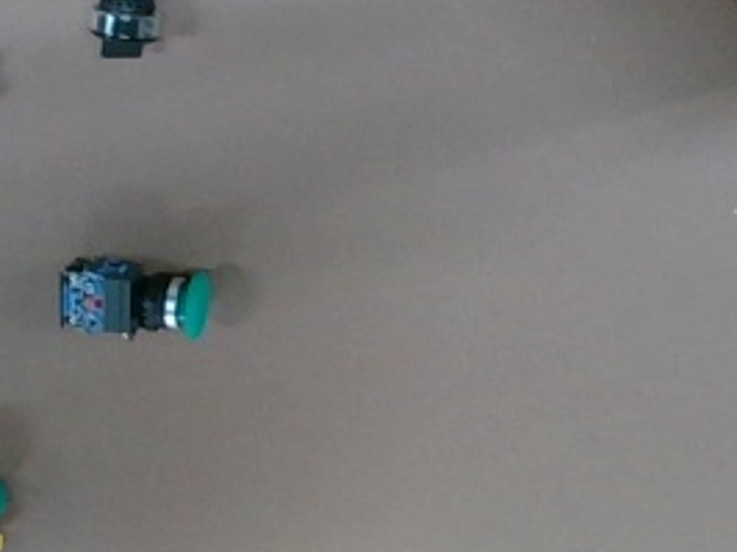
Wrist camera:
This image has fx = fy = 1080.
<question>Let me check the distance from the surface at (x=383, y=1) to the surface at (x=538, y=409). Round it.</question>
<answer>~25 centimeters</answer>
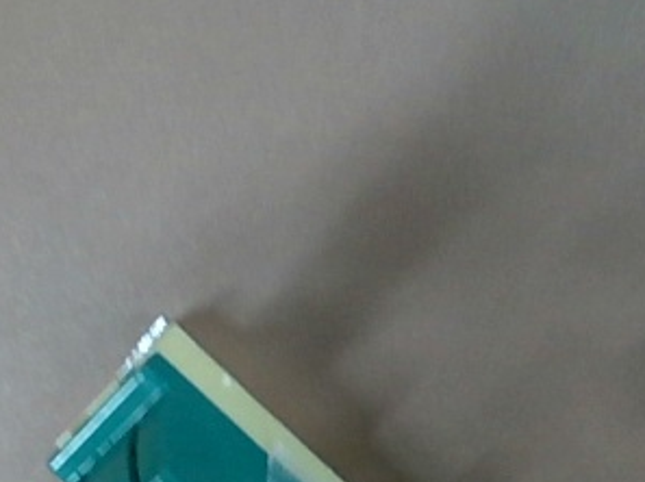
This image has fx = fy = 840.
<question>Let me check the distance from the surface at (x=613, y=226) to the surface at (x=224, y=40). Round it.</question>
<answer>~9 centimeters</answer>
